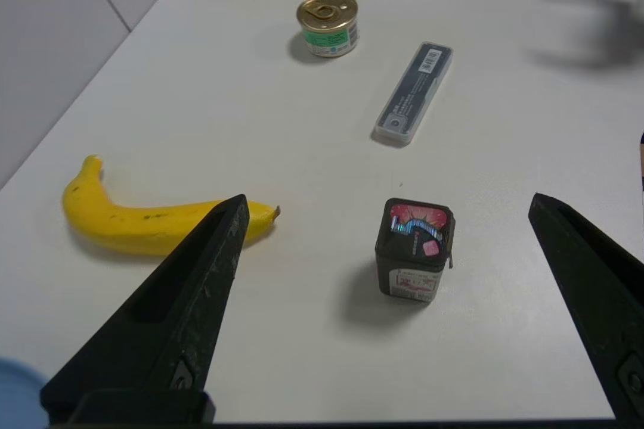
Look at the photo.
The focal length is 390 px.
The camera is 28.6cm above the table.
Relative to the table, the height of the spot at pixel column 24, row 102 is 3.6cm.
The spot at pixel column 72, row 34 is 4.5cm above the table.
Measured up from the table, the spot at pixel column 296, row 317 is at 0.0cm.
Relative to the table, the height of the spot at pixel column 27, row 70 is 5.3cm.
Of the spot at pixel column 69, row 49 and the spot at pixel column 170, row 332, the spot at pixel column 170, row 332 is higher.
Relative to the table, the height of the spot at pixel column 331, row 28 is 3.6cm.
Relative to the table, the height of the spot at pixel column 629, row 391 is 19.4cm.
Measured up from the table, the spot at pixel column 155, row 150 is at 0.0cm.
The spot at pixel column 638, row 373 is 19.9cm above the table.
